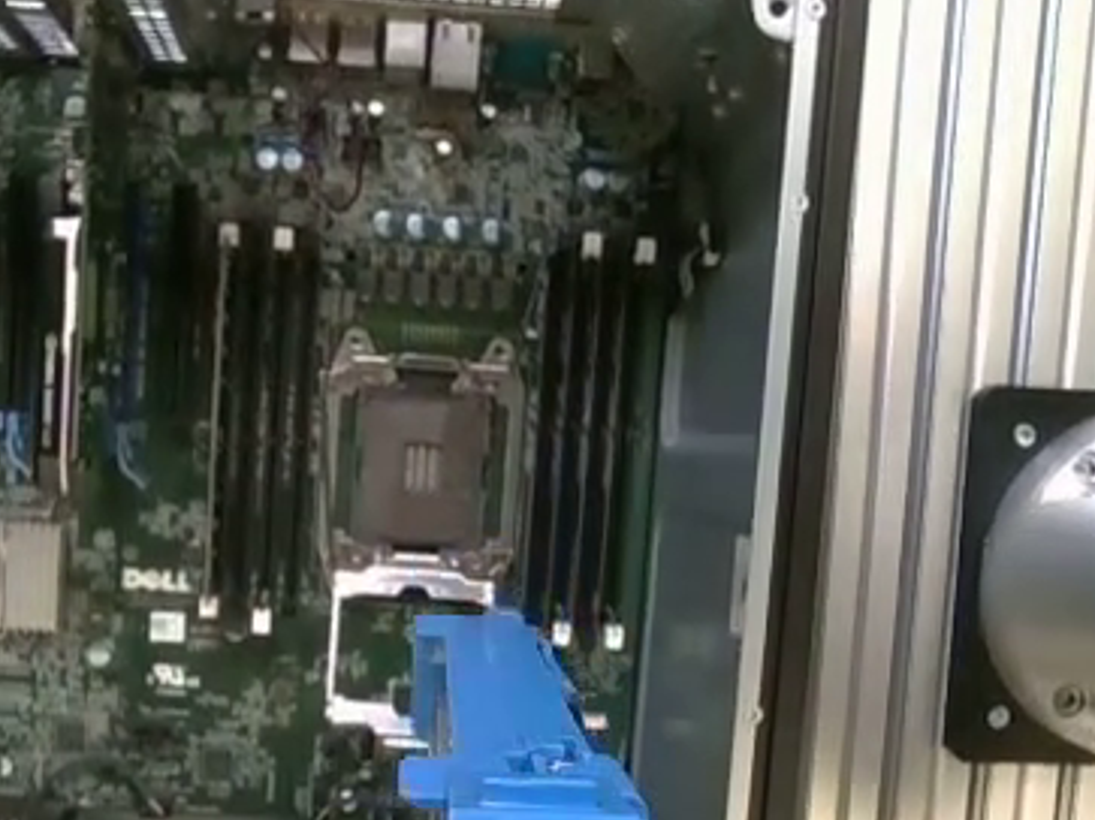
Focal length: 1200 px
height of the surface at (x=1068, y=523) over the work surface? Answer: approx. 1.7 inches
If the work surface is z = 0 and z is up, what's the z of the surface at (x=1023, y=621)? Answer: approx. 1.1 inches
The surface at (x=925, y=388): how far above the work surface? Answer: approx. 0.0 inches
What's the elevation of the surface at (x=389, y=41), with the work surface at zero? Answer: approx. 1.9 inches
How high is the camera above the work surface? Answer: approx. 19.3 inches
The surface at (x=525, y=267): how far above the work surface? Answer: approx. 0.9 inches
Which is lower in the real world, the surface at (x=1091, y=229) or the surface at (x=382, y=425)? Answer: the surface at (x=1091, y=229)
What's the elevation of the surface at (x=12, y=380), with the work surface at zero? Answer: approx. 0.9 inches
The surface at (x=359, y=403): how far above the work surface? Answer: approx. 0.9 inches
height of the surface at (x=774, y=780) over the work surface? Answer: approx. 6.9 inches
